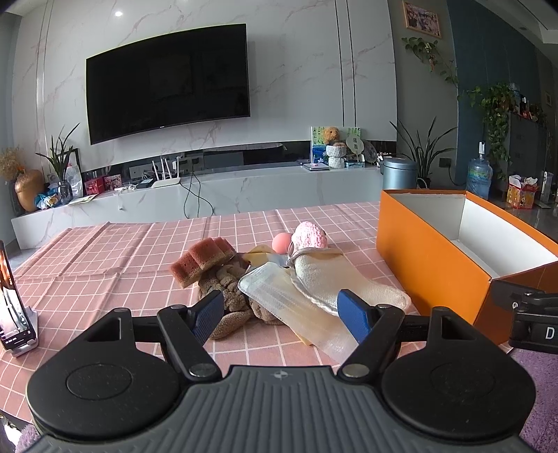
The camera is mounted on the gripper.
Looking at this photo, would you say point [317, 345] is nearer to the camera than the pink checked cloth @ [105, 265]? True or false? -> true
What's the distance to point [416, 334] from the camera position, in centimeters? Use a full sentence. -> Point [416, 334] sits 8.6 centimeters from the camera.
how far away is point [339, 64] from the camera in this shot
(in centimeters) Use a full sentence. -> Point [339, 64] lies at roughly 159.9 centimeters from the camera.
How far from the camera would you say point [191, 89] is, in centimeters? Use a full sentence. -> The distance from the camera to point [191, 89] is 145.7 centimeters.
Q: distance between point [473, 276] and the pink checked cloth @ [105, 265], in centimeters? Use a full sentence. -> distance from point [473, 276] to the pink checked cloth @ [105, 265] is roughly 61.6 centimeters
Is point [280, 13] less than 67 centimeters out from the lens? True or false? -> false
